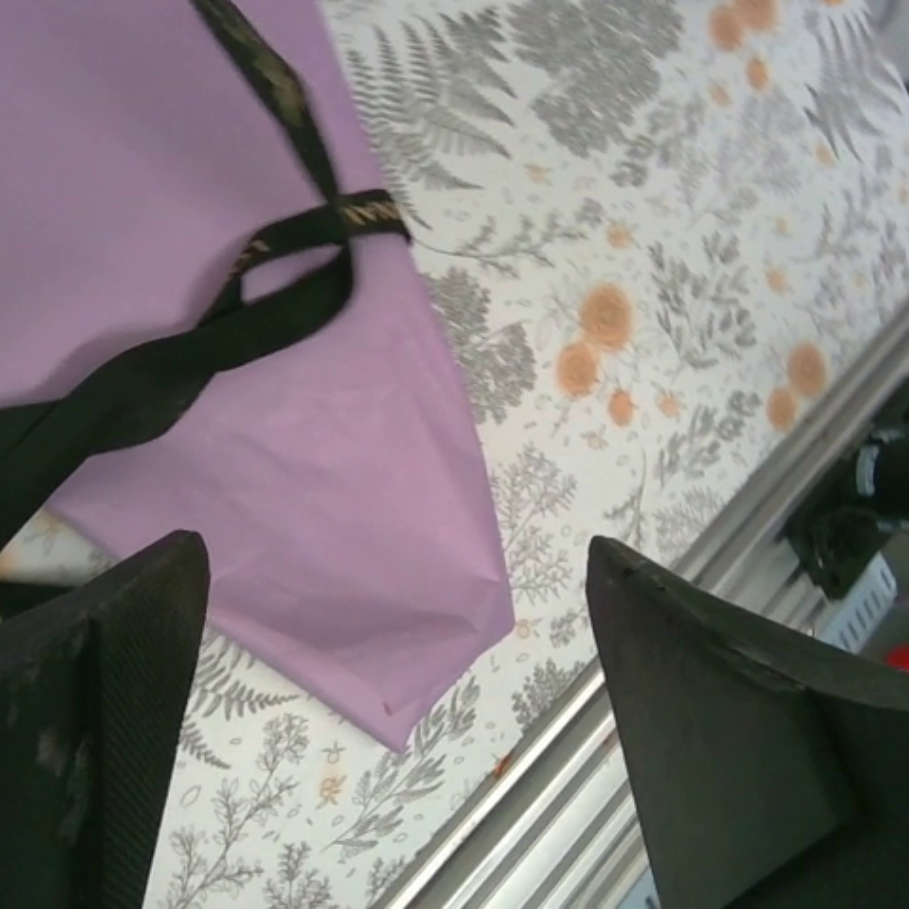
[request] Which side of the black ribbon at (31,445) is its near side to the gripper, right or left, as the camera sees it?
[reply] Right
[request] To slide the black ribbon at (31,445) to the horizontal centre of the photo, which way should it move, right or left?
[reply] Right
